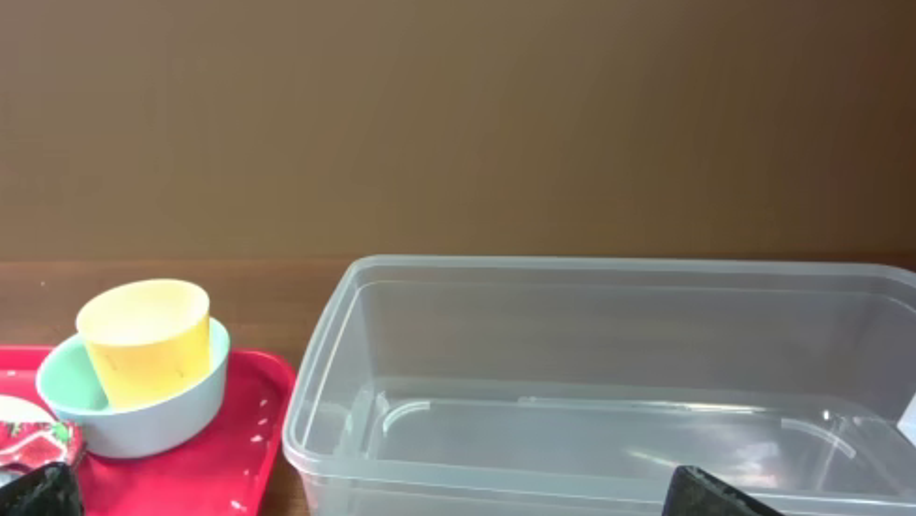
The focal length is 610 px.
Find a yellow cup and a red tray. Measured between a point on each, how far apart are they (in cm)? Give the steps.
Yellow cup: pixel (143, 322), depth ≈ 35.8 cm
Red tray: pixel (187, 488), depth ≈ 34.4 cm
Offset across the image ≈ 9.8 cm
Depth offset = 35.8 - 34.4 = 1.4 cm
Straight-line distance = sqrt(offset across the image^2 + depth offset^2) = sqrt(9.8^2 + 1.4^2) = 9.9 cm
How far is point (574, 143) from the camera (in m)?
0.56
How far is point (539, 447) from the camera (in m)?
0.36
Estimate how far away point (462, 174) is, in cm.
58.4
